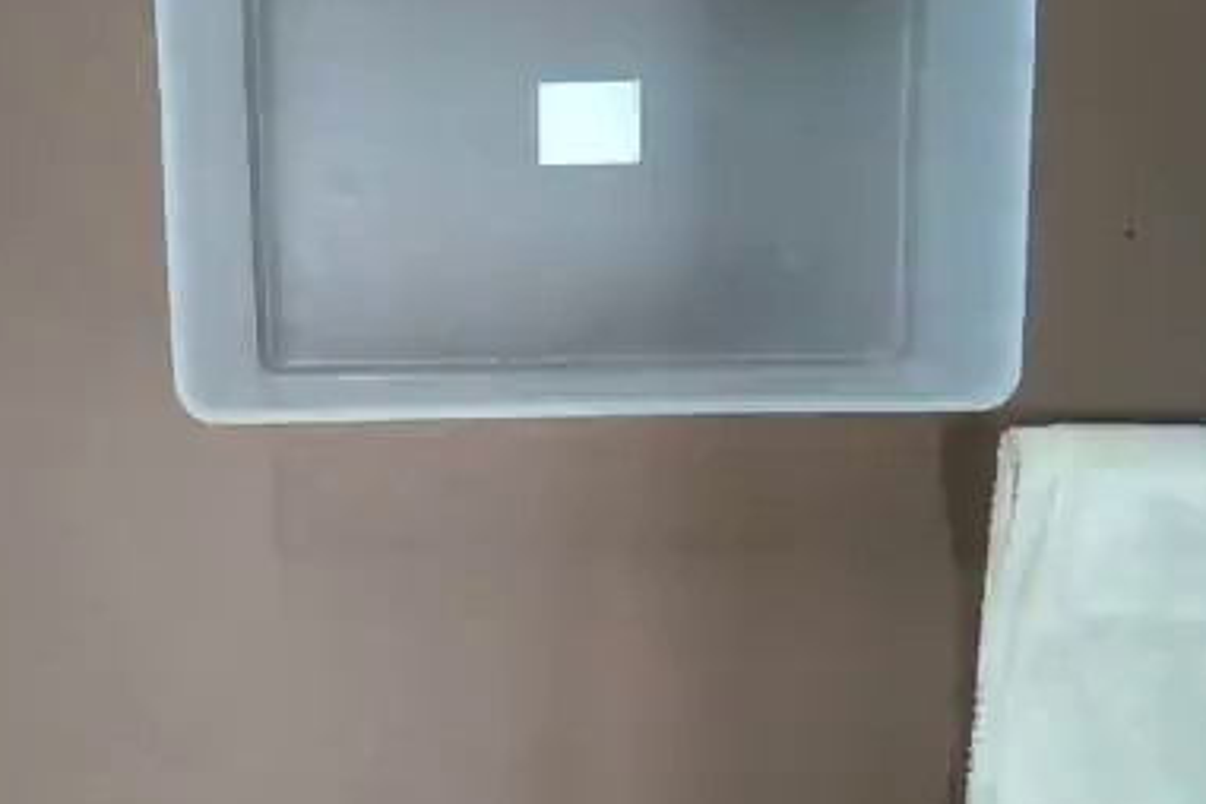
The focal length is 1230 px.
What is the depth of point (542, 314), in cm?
56.7
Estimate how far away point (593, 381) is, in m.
0.529
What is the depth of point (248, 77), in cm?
54.9
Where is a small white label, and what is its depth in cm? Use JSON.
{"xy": [587, 118], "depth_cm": 55.3}
